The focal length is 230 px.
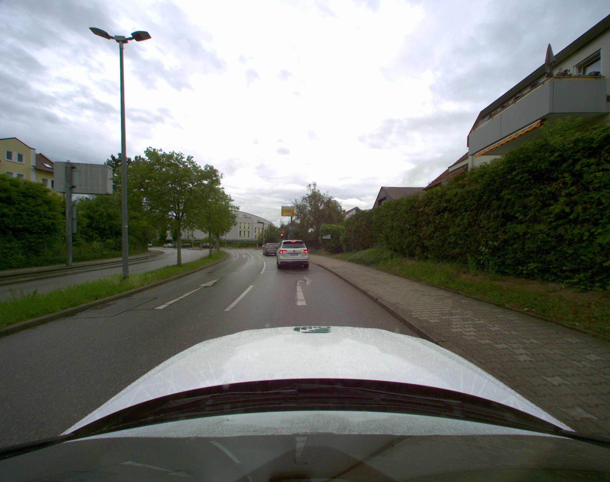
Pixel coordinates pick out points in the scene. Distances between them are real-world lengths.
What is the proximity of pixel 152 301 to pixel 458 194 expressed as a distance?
8.93 meters

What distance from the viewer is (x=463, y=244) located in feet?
21.9

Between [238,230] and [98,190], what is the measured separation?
203 feet

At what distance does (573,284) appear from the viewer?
162 inches

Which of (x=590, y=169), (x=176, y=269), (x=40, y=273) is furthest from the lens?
(x=40, y=273)

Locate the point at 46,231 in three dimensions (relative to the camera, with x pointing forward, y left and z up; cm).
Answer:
(1578, 1817, 57)

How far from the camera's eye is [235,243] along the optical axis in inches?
2760

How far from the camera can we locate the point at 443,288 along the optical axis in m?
6.39

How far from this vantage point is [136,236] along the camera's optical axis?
105 feet

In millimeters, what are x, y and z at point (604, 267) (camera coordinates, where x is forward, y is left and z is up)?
(3695, -4778, -442)

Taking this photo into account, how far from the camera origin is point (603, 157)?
3.62 m

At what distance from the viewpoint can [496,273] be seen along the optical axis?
5645 mm

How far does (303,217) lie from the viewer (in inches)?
1306

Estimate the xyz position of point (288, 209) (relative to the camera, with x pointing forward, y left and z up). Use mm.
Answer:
(35305, 3231, 4660)

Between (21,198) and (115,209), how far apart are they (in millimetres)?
12085

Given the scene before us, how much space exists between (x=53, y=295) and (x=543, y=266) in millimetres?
11467

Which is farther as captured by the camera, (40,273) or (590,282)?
(40,273)

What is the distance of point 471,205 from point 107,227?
104 ft

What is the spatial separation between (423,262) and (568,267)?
15.6 ft

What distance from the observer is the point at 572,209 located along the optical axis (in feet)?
12.8

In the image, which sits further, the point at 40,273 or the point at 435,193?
the point at 40,273

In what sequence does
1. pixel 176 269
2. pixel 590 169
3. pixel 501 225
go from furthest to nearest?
pixel 176 269 > pixel 501 225 > pixel 590 169
